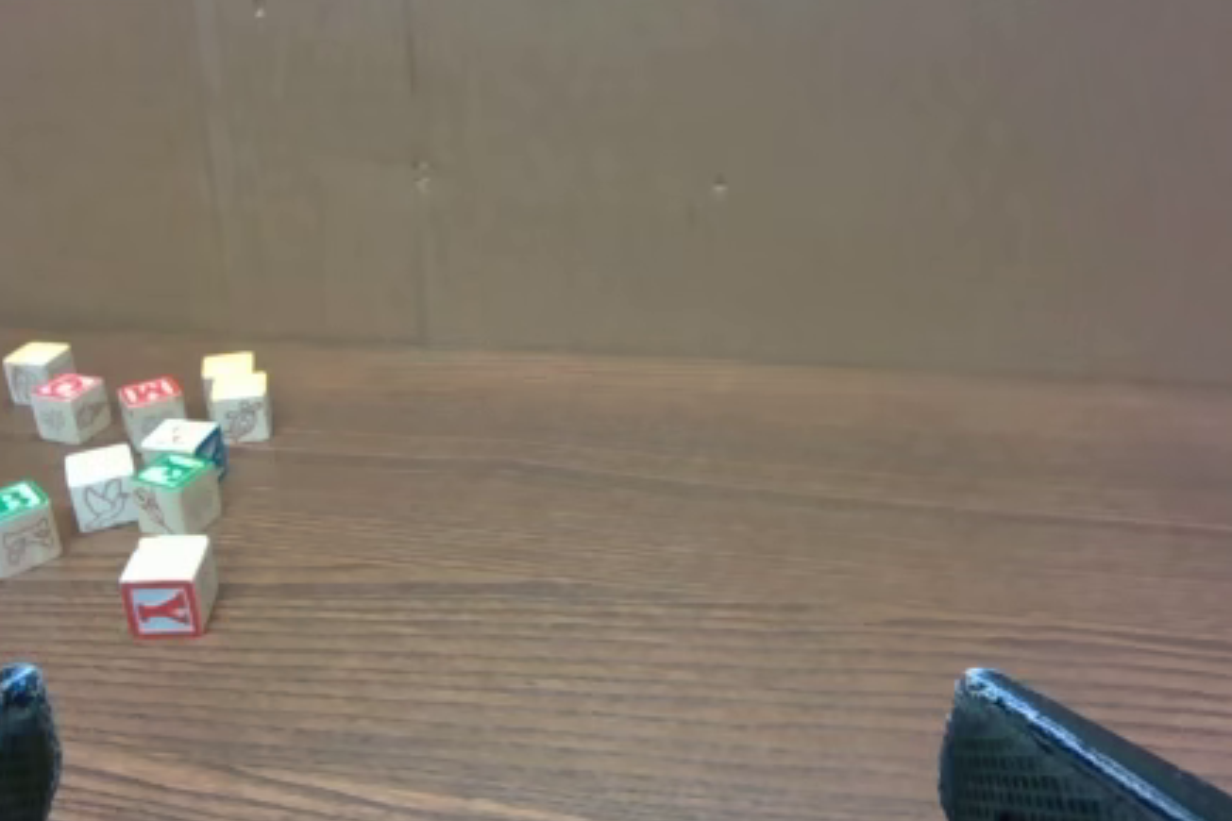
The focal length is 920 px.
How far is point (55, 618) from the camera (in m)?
0.393
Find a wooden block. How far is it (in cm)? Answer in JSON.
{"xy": [100, 468], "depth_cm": 44.9}
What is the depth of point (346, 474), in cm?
49.6
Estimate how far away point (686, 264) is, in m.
0.590
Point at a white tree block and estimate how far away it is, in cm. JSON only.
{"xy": [69, 400], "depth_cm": 52.2}
